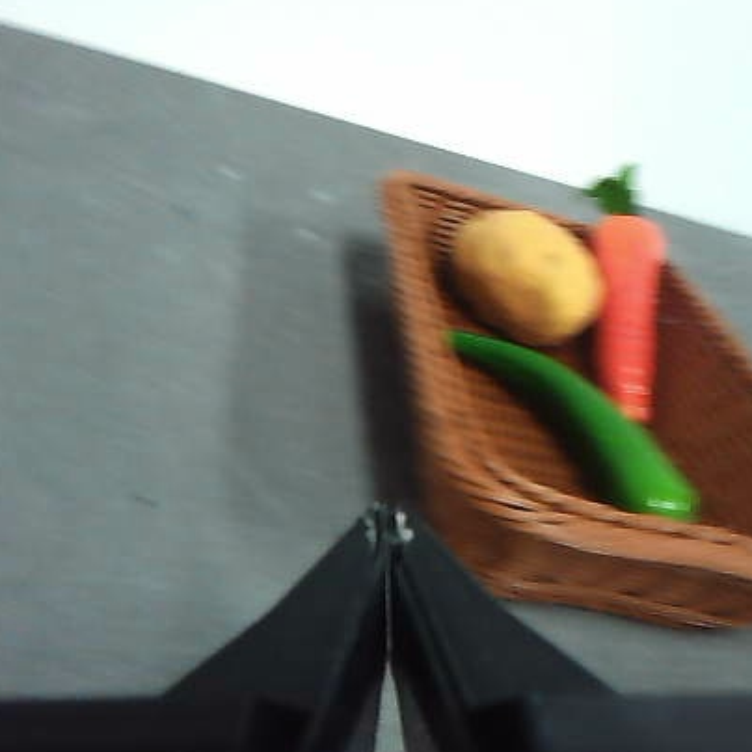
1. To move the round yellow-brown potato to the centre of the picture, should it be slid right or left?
Left.
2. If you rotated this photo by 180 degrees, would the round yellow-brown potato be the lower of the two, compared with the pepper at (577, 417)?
Yes.
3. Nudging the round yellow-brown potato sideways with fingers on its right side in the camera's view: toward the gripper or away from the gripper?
Toward the gripper.
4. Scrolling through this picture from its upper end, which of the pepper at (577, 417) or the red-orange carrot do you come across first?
The red-orange carrot.
